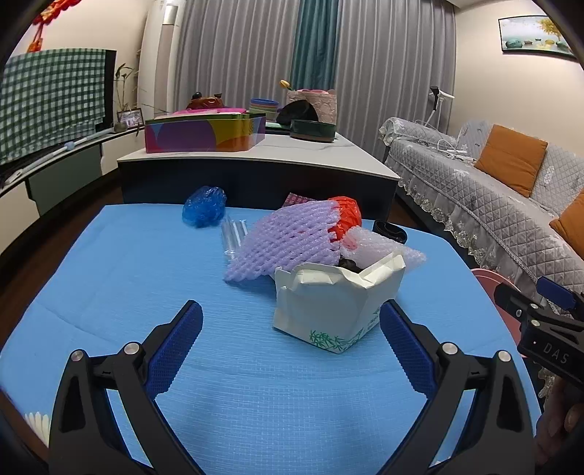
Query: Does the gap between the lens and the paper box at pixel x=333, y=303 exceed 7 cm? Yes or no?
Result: Yes
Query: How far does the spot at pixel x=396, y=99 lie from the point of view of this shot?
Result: 176.1 cm
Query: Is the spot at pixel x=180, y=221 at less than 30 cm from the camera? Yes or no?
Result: No
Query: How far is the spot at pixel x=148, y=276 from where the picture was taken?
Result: 24.2 cm
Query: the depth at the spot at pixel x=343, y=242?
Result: 20.6 cm
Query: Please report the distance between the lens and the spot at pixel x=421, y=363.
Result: 6.4 cm
